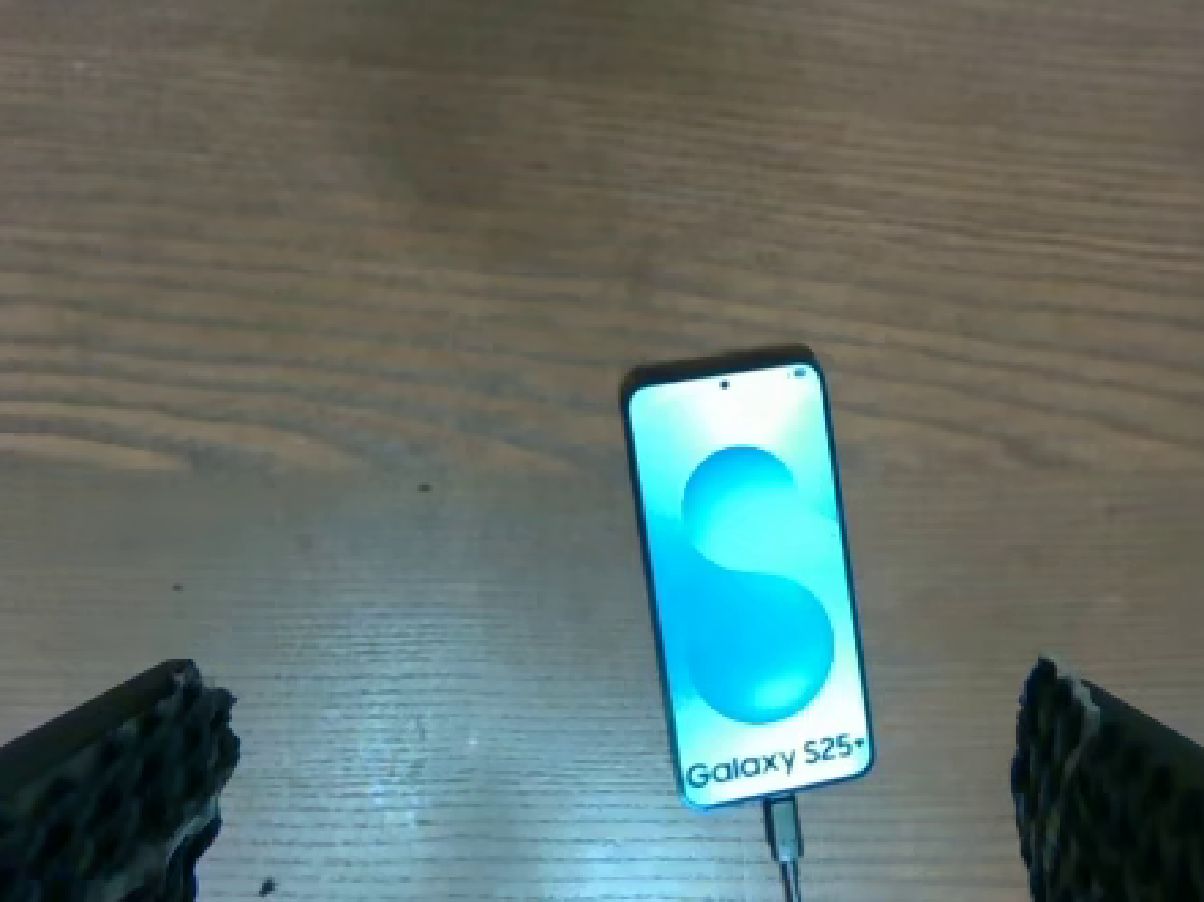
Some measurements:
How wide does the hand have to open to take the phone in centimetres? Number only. 7.4
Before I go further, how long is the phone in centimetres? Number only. 15.9
